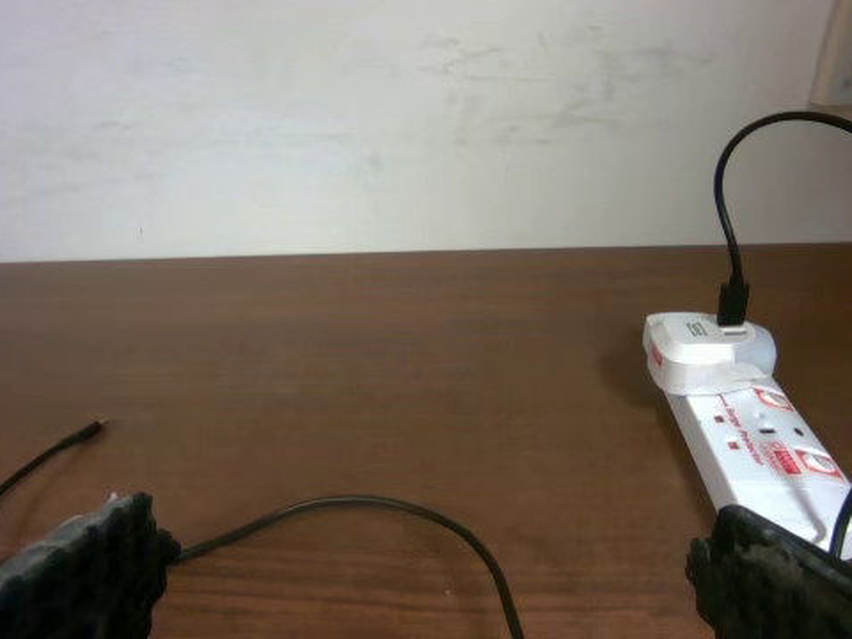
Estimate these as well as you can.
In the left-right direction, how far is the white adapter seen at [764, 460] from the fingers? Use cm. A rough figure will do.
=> 17cm to the right
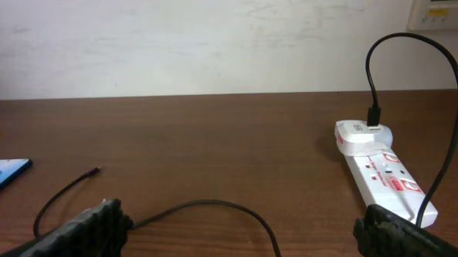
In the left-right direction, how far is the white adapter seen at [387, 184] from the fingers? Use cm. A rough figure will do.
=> 17cm to the right
